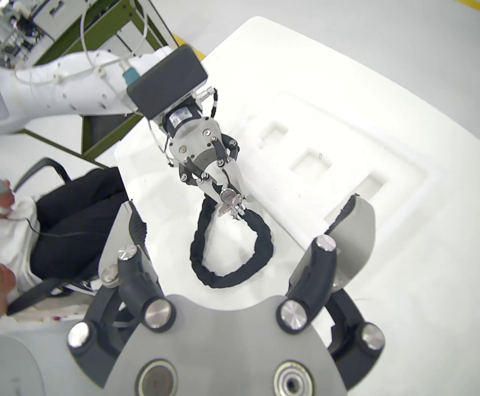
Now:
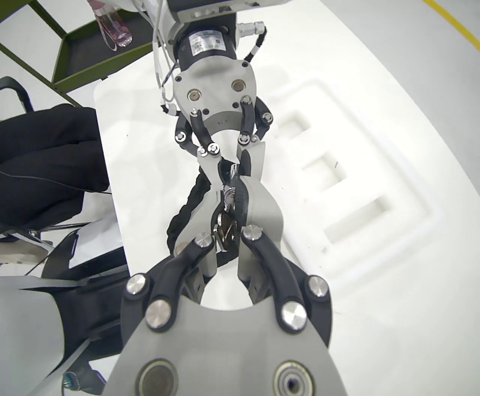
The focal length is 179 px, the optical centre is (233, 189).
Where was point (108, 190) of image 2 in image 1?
hidden
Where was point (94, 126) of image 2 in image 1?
[119, 180]
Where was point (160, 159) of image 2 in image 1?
[173, 192]
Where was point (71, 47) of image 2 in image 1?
[90, 122]
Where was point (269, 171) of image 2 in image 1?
[262, 178]
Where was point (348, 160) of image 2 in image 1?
[330, 148]
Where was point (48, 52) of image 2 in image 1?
[73, 130]
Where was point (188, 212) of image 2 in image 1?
[202, 234]
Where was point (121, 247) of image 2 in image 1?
hidden
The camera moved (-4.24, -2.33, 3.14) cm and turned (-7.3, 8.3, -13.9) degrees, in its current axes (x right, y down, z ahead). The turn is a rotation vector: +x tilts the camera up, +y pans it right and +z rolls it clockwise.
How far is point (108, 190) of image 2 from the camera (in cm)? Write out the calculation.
Match in image 1: hidden, so can't triangulate
Estimated depth ≈ 59.6 cm
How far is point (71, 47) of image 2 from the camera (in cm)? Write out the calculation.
Match in image 1: (90, 122)
Lens distortion: too large to triangulate
Estimated depth ≈ 79.1 cm
